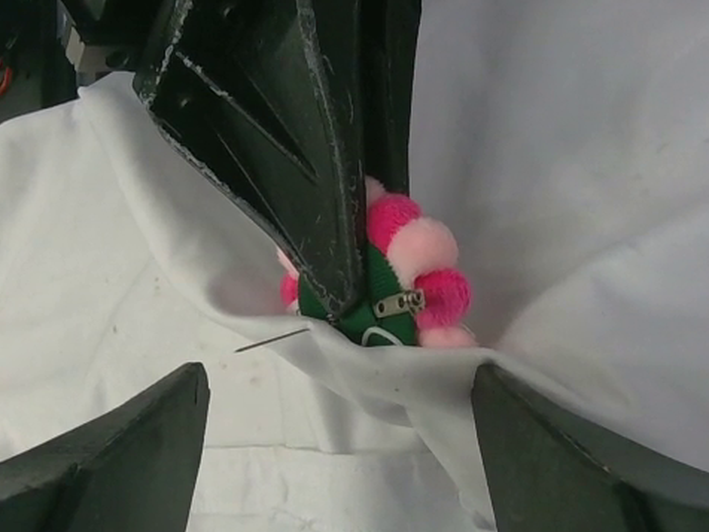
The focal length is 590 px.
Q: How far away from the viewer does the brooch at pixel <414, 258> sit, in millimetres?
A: It's roughly 144 millimetres from the lens.
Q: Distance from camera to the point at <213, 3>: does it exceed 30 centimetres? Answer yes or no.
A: no
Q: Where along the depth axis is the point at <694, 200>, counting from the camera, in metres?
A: I'd estimate 0.163 metres.
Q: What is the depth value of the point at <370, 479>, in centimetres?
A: Maybe 19.9 centimetres.
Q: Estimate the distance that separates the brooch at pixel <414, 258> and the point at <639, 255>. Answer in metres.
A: 0.067 metres
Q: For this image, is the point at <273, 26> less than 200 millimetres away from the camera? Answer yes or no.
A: yes
